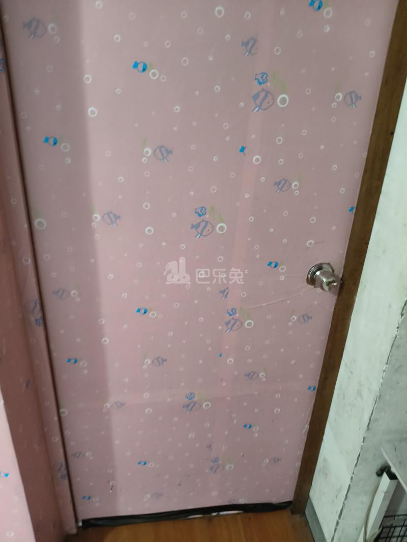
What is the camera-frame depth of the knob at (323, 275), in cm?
101.0
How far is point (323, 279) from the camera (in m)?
0.982
